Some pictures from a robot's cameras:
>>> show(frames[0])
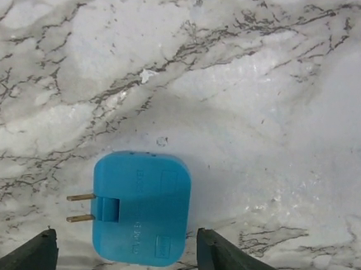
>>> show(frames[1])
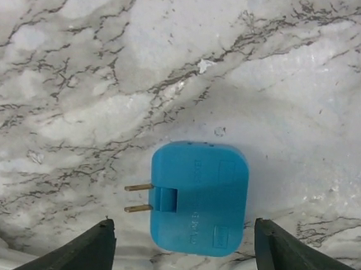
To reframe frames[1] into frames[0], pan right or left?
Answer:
Right.
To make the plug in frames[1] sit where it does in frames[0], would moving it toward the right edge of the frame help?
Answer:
No.
